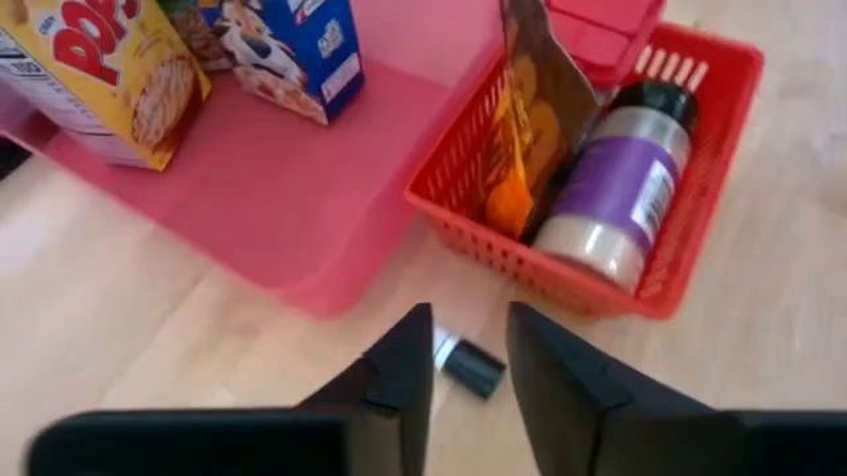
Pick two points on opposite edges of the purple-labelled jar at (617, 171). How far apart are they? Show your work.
Physical size ~ 4.5 cm
Edge pixels: (578, 152), (671, 197)
Size in the image = sqrt((671 - 578)**2 + (197 - 152)**2) = 103 px
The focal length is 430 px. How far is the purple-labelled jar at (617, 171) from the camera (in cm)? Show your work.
Distance = focal length * physical size / size in the image = 430 * 4.5 / 103 = 18.8 cm
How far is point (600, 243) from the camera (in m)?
0.170
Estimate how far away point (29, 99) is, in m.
0.206
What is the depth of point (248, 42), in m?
0.236
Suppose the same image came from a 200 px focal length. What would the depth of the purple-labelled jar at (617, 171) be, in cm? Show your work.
Distance = focal length * physical size / size in the image = 200 * 4.5 / 103 = 8.7 cm
